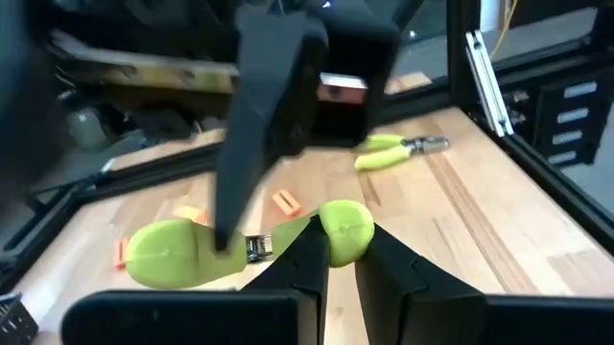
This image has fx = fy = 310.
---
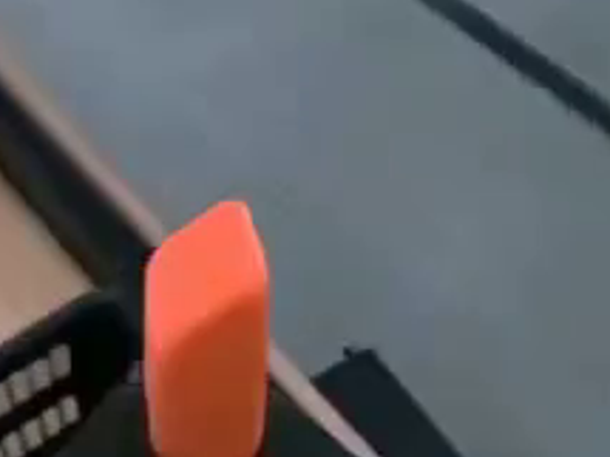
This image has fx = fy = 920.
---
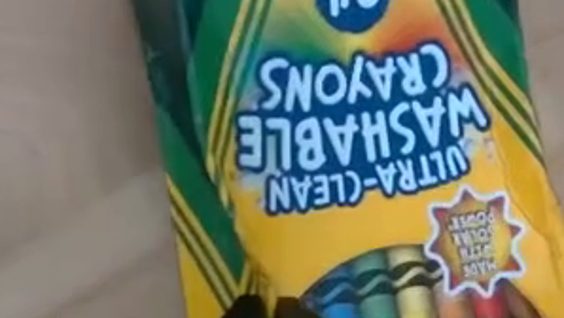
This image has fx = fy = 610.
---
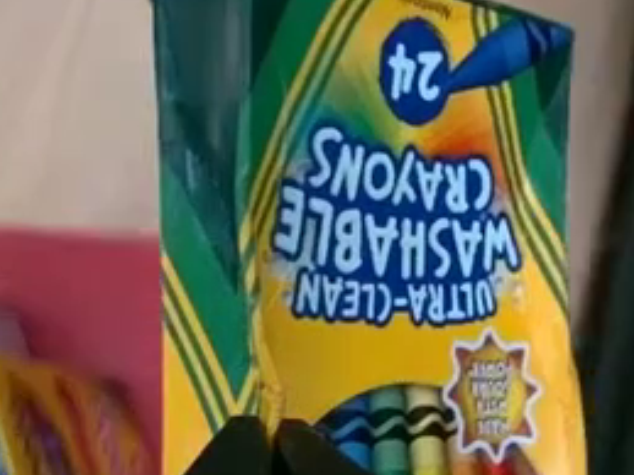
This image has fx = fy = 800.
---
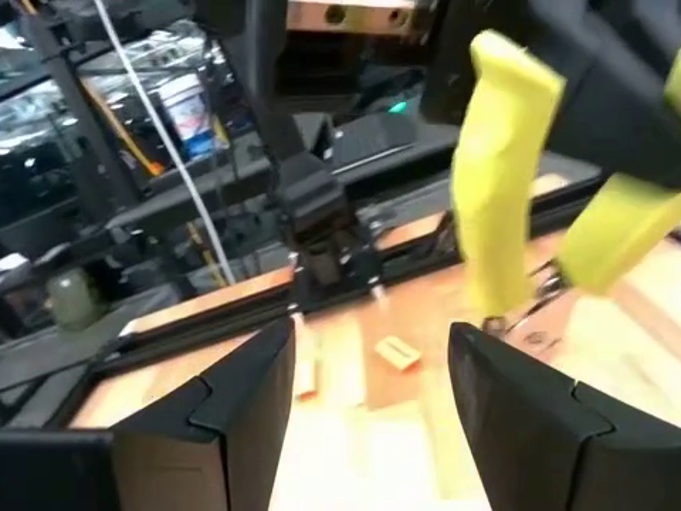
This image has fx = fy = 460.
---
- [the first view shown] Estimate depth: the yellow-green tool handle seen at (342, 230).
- approx. 8.9 cm
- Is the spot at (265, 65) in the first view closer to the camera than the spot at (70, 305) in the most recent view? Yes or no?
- yes
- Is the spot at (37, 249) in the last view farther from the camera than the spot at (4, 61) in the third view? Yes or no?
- yes
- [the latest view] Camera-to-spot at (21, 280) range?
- approx. 197.9 cm
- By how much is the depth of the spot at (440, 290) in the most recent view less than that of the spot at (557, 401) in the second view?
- 82.1 cm
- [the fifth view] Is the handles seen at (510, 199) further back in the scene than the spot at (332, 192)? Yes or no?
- no
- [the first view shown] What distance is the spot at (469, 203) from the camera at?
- approx. 34.9 cm
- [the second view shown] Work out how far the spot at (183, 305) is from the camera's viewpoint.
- approx. 8.8 cm
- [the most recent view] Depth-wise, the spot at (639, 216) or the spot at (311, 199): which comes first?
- the spot at (639, 216)
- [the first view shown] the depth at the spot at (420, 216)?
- approx. 35.4 cm
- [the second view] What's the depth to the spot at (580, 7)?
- approx. 196.1 cm
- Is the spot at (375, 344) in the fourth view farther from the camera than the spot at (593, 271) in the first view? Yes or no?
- no
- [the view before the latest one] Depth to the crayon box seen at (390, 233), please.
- approx. 12.3 cm
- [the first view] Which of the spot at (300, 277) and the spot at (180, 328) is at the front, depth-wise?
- the spot at (180, 328)
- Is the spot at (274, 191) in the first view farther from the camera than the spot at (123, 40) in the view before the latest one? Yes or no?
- yes
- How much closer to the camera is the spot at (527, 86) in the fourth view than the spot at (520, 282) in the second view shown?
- 133.5 cm
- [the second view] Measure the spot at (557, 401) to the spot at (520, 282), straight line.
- approx. 19.9 cm
